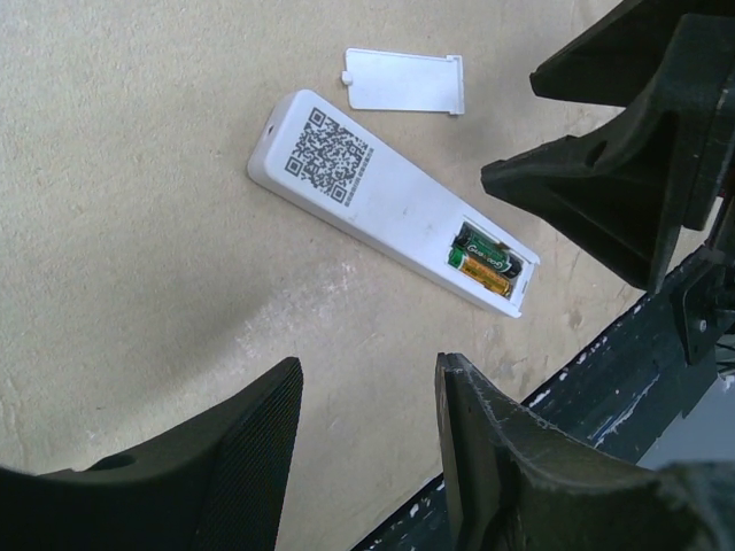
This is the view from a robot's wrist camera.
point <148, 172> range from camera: 16.9 centimetres
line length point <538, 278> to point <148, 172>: 20.9 centimetres
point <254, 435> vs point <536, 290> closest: point <254, 435>
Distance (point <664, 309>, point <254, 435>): 36.6 centimetres
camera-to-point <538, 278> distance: 28.2 centimetres
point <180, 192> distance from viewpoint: 17.5 centimetres
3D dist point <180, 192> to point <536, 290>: 19.9 centimetres
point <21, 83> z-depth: 15.0 centimetres
